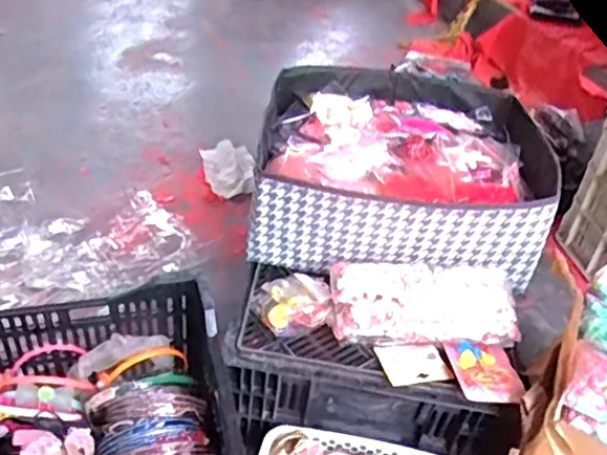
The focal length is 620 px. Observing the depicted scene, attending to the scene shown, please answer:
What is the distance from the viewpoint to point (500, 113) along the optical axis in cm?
103.9

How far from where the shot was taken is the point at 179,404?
2.541 ft

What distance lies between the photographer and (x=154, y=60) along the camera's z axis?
1816 millimetres

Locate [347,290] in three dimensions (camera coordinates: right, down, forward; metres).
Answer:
(0.055, 0.080, 0.791)

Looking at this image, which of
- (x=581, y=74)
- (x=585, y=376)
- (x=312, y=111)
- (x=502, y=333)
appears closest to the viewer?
(x=585, y=376)

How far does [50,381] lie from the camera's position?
2.570 ft

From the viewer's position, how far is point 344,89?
3.483ft

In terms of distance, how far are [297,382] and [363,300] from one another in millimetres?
144

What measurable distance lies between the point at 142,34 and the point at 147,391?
5.243 ft

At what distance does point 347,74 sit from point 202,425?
0.614 m

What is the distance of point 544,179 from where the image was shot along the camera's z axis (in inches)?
35.47

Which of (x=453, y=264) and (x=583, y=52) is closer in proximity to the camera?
(x=453, y=264)

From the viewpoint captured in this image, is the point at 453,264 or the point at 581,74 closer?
the point at 453,264

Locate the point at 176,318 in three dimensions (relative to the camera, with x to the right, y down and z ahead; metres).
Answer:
(-0.175, 0.125, 0.850)

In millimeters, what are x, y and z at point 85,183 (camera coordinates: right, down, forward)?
(-488, -98, 1373)

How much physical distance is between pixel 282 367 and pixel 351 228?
20.2cm

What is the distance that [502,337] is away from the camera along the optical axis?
816 mm

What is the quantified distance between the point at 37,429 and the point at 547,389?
599 mm

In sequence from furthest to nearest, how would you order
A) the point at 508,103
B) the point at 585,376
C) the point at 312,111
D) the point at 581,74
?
1. the point at 581,74
2. the point at 508,103
3. the point at 312,111
4. the point at 585,376

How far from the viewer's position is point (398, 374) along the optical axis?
79.4 cm

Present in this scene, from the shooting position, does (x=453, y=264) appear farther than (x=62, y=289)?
No

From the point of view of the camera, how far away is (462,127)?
3.280 ft

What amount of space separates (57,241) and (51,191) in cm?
13.1
